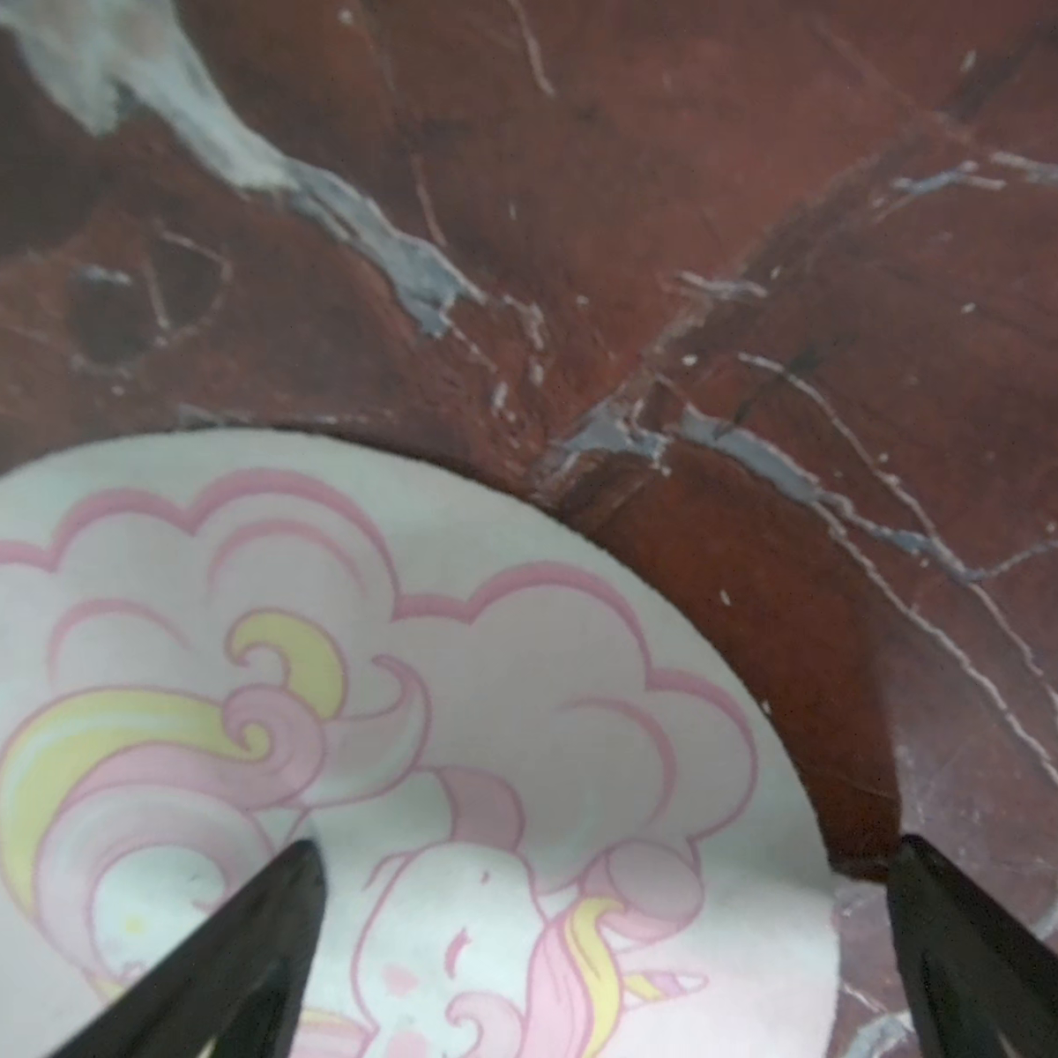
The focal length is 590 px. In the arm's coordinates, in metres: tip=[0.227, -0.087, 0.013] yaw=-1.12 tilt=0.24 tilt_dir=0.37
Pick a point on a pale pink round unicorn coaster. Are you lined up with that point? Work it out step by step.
Pale pink round unicorn coaster: at (203, 648)
Where the gripper would land: (604, 860)
Error right in the picture ≈ -0.060 m
Error up in the picture ≈ 0.034 m
Picture right, in the arm's axes = (cos(yaw), sin(yaw)) = (cos(-1.12), sin(-1.12)) = (0.436, -0.900)
Picture up, in the arm's axes = (-sin(yaw), cos(yaw)) = (0.900, 0.436)
Move = error right * picture right + error up * picture up = -0.060 * (0.436, -0.900) + 0.034 * (0.900, 0.436) = (0.004, 0.069) m
Goal = tip + move = (0.227, -0.087) + (0.004, 0.069) = (0.231, -0.018) m
Distance to move = sqrt(0.004^2 + 0.069^2) = 0.069 m
Lined up (within 0.02 m)? 0.069 >= 0.02, so no
